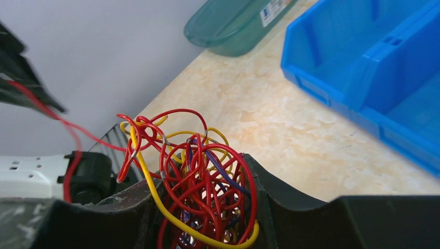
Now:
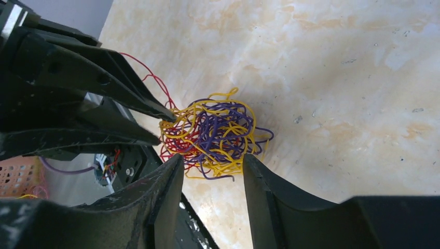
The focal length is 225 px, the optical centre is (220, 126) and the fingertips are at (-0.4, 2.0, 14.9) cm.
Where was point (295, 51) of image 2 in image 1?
[291, 166]
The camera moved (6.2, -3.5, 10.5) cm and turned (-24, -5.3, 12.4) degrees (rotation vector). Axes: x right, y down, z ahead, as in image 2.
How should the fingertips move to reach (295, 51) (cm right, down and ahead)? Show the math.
Match in image 1: (291, 166)
Lens distortion: small
Without the rotation = (291, 166) rotated by (24, 5.3, -12.4) degrees = (314, 51)
Parallax in x = 314 - 295 = 19 px
Pixels from centre = 314 - 220 = 94 px
Depth = (focal length * move right - pixels from centre * move ahead) / parallax = (225 * 6.2 - 94 * 10.5) / 19 = (1395 - 987) / 19 = 408 / 19 = 21.5 cm
Right of the camera = (x - centre x) * depth / focal length = (295 - 220) * 21.5 / 225 = 7.2 cm
Down from the camera = (y - centre y) * depth / focal length = (51 - 126) * 21.5 / 225 = -7.2 cm
From the fingertips = (right, down, depth) - fingertips = (7.2, -7.2, 21.5) - (-0.4, 2.0, 14.9) = (7.6, -9.2, 6.6) cm
Between the fingers? no
